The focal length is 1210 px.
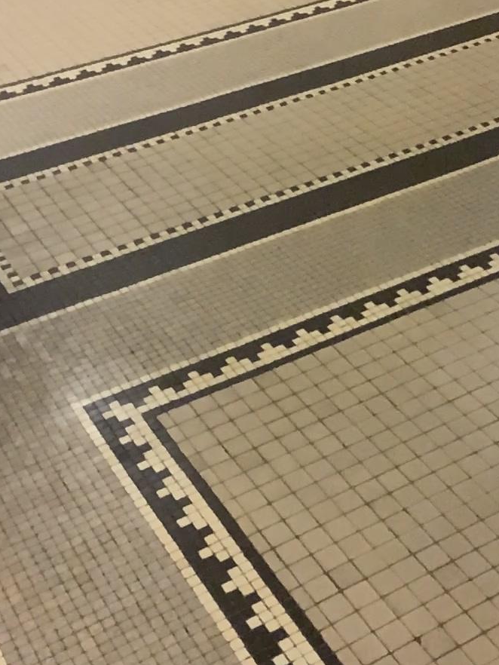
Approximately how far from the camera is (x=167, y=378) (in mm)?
2285

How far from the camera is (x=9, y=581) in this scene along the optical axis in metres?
1.91

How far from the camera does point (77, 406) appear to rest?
7.35 ft

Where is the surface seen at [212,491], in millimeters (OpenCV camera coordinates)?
(-59, 262, 2032)

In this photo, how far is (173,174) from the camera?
2.94m

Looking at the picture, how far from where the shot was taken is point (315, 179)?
286 centimetres

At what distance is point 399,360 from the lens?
2269 millimetres

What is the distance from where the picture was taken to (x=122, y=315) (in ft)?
8.09

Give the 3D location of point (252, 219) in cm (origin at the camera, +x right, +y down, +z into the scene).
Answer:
(1, -26, 273)

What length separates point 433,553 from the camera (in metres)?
1.88

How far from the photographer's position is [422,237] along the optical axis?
2.62 metres
